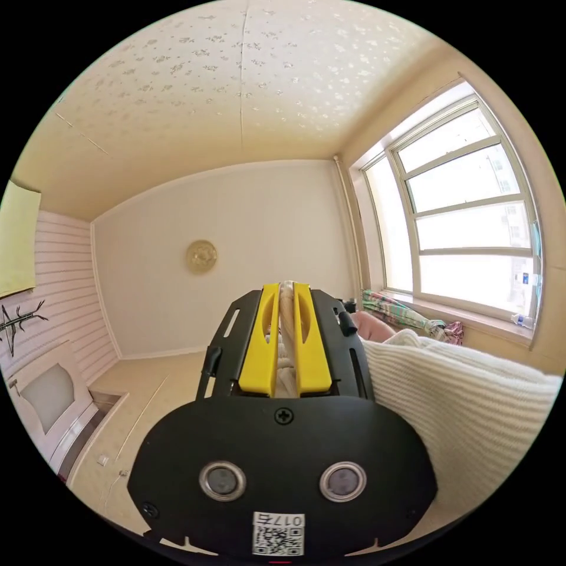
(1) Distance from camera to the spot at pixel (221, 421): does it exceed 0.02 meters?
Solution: Yes
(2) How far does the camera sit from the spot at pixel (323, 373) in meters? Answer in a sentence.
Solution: The camera is 0.063 meters from the spot at pixel (323, 373).
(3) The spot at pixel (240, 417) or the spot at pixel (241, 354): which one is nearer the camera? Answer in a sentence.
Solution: The spot at pixel (240, 417) is in front.
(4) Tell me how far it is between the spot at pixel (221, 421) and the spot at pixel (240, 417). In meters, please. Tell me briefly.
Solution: Estimated: 0.006 meters.
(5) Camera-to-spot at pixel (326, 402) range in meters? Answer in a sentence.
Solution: It's roughly 0.048 meters from the lens.
